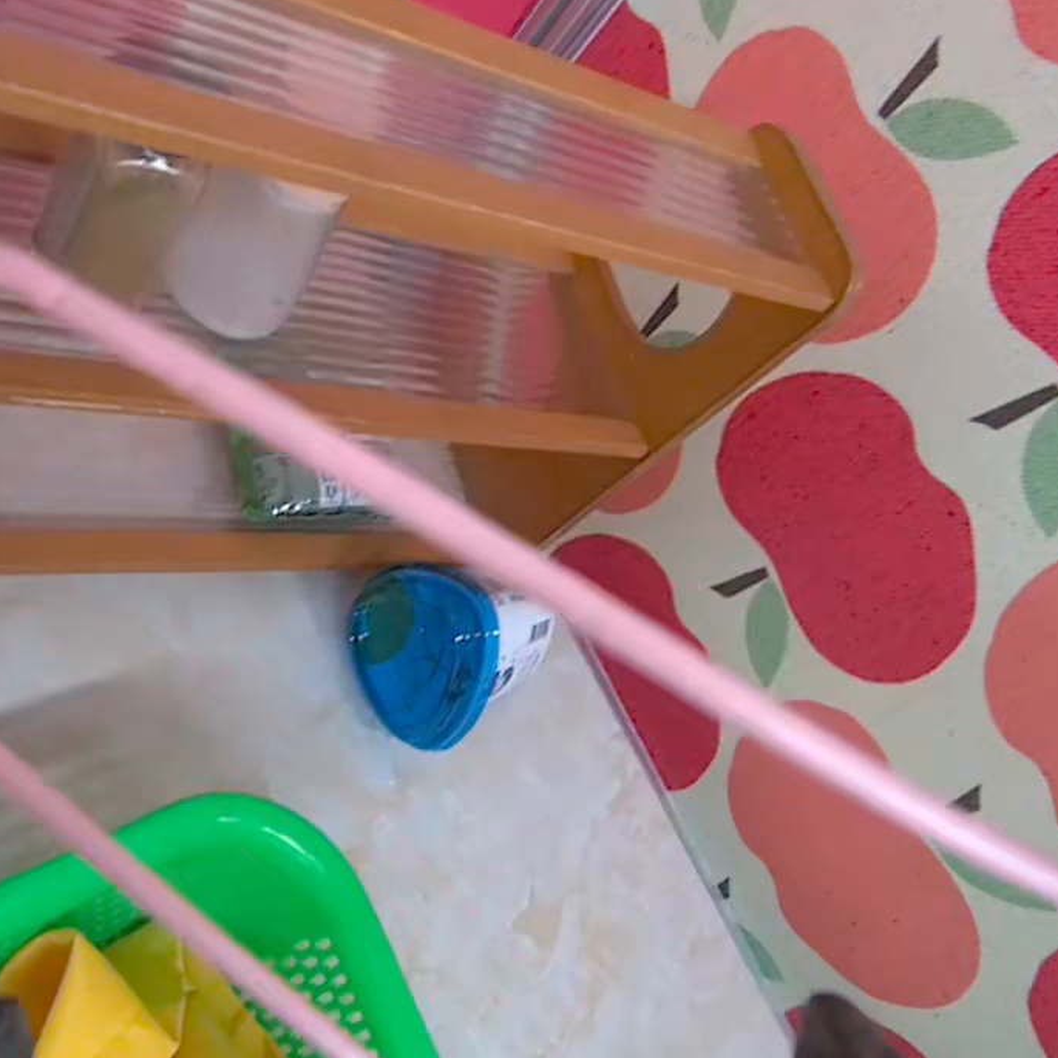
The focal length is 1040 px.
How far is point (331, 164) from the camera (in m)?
0.339
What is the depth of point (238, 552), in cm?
57.9
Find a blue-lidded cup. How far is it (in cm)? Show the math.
Location: (444, 641)
Opposite edges: (376, 576), (496, 699)
Apparent size = √((496 − 376)² + (699 − 576)²) = 172 px
Actual size ≈ 9.4 cm
Depth = focal length × actual size ÷ apparent size = 1040 × 9.4 ÷ 172 = 56.8 cm
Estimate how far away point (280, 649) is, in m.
0.587
